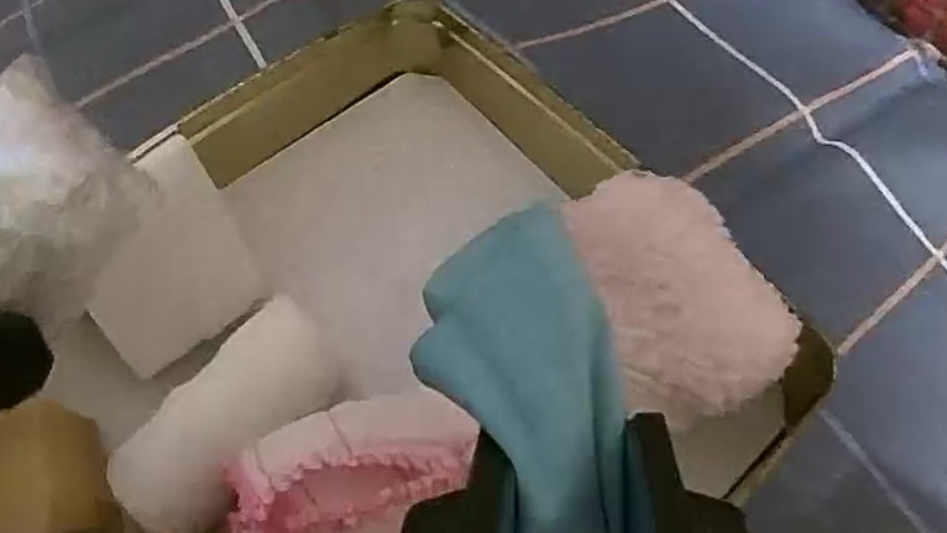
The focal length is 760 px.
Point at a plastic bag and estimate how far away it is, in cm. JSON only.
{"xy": [0, 192], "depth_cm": 9.8}
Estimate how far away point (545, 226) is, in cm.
13.1
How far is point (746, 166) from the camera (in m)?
0.304
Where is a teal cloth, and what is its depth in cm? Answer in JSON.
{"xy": [543, 366], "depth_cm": 11.8}
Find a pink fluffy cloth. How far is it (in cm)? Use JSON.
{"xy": [680, 293], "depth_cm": 20.1}
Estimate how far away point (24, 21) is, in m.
0.300
